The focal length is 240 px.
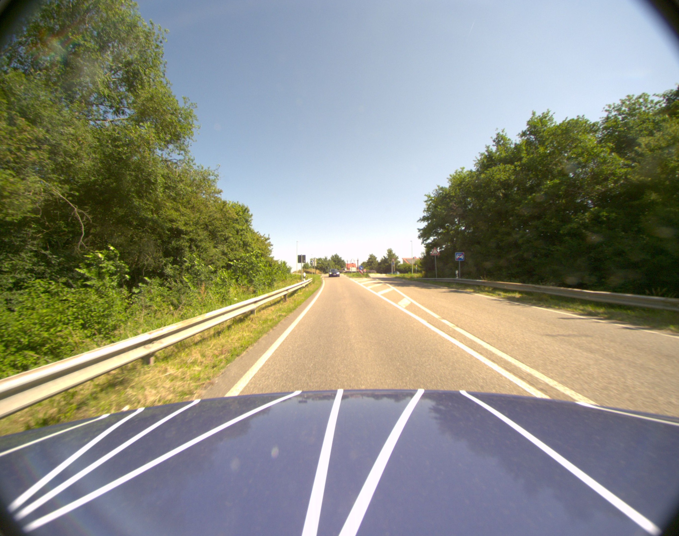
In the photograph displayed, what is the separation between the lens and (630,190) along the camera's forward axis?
36.2 ft

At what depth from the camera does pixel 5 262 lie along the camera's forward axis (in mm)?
8334

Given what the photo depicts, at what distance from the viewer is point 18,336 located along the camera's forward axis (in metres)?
4.47

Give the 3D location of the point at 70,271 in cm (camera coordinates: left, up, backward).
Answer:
(1242, -4, -1097)

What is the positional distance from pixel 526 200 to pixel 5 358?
22878 mm

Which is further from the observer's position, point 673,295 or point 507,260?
point 507,260

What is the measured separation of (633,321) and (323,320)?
868 cm

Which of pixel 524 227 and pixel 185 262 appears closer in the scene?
pixel 185 262

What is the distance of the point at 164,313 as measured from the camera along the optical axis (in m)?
8.28

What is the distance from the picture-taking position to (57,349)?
5106 millimetres

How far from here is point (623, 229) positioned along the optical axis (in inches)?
439

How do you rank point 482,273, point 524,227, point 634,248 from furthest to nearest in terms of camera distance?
1. point 482,273
2. point 524,227
3. point 634,248

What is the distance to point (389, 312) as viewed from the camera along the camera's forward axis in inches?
338

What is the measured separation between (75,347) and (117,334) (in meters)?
0.82

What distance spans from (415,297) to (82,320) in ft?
39.4

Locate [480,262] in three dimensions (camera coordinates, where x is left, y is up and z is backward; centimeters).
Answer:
(-1245, 72, -2124)

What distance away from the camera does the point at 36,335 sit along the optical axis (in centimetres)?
473

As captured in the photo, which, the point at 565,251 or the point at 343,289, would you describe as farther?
the point at 343,289

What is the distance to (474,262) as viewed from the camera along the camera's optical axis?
2243 cm

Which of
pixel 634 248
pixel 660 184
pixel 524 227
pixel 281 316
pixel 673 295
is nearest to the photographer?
pixel 281 316

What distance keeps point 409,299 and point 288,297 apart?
6472 millimetres

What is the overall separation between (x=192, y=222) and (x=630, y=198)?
24.7m

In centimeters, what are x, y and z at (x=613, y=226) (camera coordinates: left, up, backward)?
(-1282, 206, -1122)
